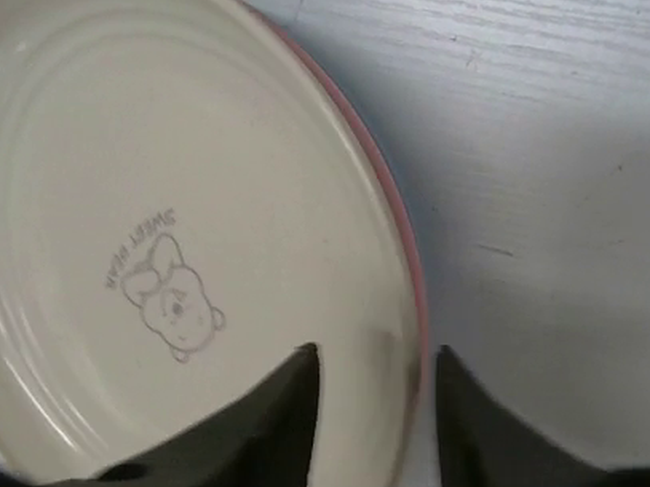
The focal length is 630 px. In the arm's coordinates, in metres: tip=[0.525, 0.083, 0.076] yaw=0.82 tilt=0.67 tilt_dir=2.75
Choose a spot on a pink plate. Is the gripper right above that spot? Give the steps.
Pink plate: at (400, 225)
Where the gripper would land: (406, 325)
Error right in the image ~ -0.003 m
Error up in the image ~ 0.028 m
Image right, in the arm's axes = (cos(yaw), sin(yaw)) = (cos(0.82), sin(0.82)) = (0.682, 0.731)
Image up, in the arm's axes = (-sin(yaw), cos(yaw)) = (-0.731, 0.682)
Move = error right * image right + error up * image up = -0.003 * (0.682, 0.731) + 0.028 * (-0.731, 0.682) = (-0.023, 0.017) m
Goal = tip + move = (0.525, 0.083) + (-0.023, 0.017) = (0.502, 0.100) m
Distance to move = sqrt((-0.023)**2 + 0.017**2) = 0.029 m
Lined up (within 0.02 m)? 0.029 >= 0.02, so no
